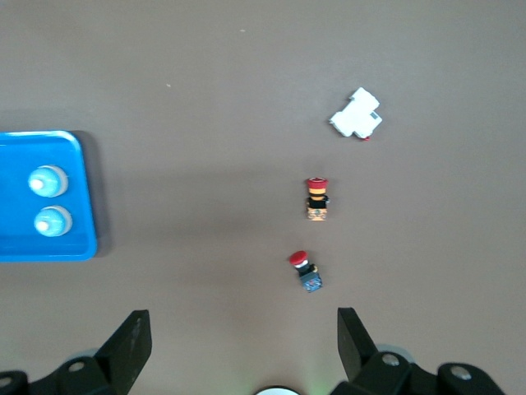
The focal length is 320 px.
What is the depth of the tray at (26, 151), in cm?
66.0
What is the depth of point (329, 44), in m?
0.556
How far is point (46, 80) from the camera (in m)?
0.601
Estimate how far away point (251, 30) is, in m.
0.559
